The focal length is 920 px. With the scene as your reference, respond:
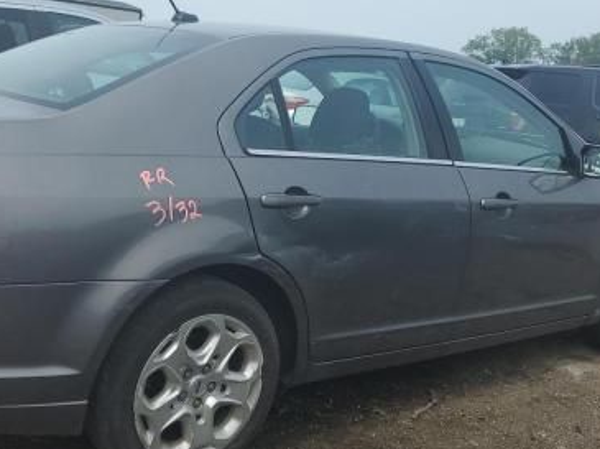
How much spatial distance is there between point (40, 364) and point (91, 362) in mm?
148

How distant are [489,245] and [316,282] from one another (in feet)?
3.23

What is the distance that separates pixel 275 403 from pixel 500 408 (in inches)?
38.8

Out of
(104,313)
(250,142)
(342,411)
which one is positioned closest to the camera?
(104,313)

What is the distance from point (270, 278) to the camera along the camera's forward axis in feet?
10.0

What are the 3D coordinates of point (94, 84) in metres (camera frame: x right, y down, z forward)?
(-0.68, -0.46, 2.99)

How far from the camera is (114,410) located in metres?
2.73

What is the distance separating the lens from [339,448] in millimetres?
3400

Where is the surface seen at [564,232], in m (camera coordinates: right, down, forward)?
(1.19, 0.04, 4.25)

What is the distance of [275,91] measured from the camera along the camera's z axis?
3242mm

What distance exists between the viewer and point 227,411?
3069mm

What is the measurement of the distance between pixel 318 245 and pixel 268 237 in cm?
23

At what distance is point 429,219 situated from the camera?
357 cm

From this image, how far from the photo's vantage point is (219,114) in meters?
3.04

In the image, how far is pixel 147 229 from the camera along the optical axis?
8.91 ft

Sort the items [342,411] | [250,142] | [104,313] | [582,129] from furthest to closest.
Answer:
[582,129] > [342,411] > [250,142] > [104,313]

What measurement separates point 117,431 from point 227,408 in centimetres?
44

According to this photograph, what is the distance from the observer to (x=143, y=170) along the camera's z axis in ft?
9.04

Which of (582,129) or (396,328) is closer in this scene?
(396,328)

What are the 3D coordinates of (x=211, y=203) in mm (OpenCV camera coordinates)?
(-281, -68, 2879)

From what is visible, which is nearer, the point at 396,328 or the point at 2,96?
the point at 2,96

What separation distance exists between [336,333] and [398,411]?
26.6 inches

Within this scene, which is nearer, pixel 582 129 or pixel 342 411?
pixel 342 411
